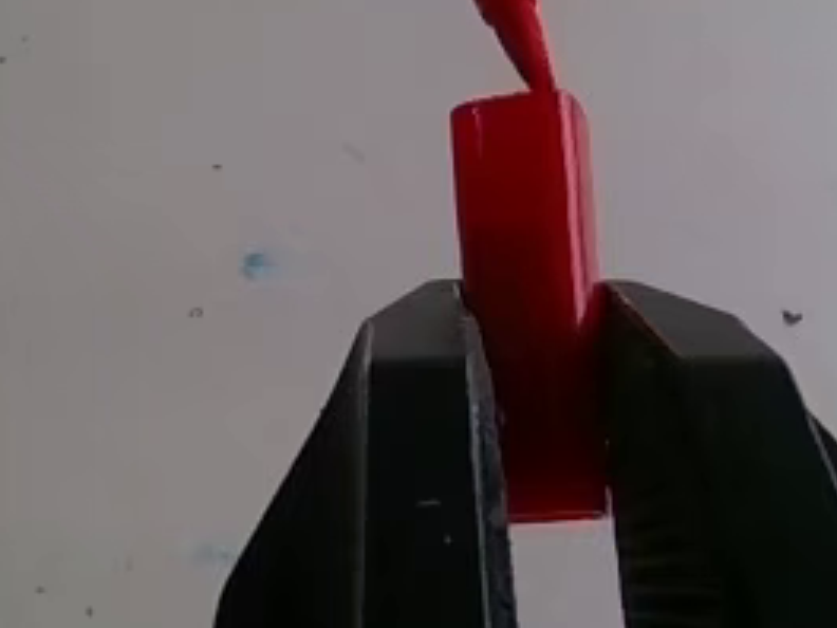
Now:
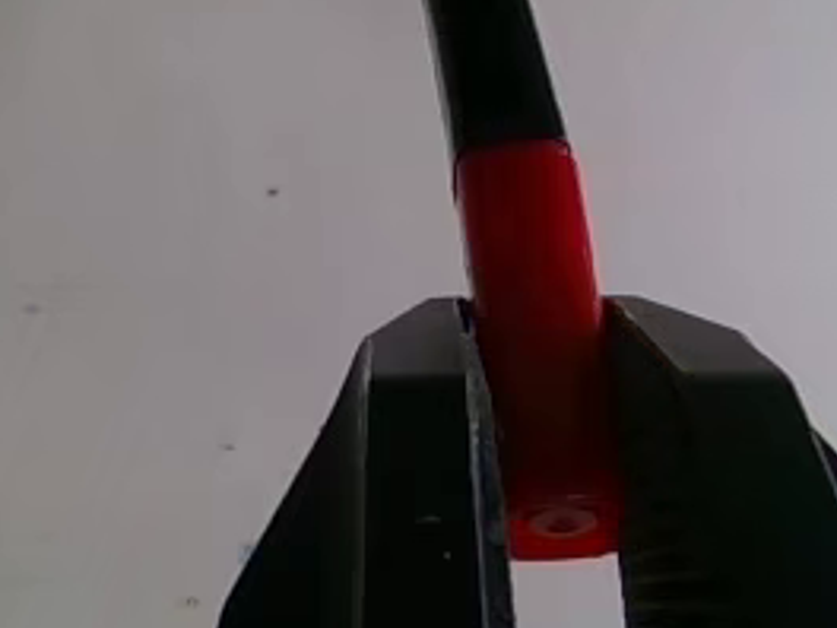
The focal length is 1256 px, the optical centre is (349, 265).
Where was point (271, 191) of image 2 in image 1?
out of view
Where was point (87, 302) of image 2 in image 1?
out of view
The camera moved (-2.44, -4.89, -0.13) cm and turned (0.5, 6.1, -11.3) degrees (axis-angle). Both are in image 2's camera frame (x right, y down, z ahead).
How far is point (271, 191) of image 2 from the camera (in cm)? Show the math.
Same point in image 1: out of view, so can't triangulate
Depth ≈ 18.6 cm
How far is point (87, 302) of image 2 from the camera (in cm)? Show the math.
Same point in image 1: out of view, so can't triangulate
Depth ≈ 17.0 cm
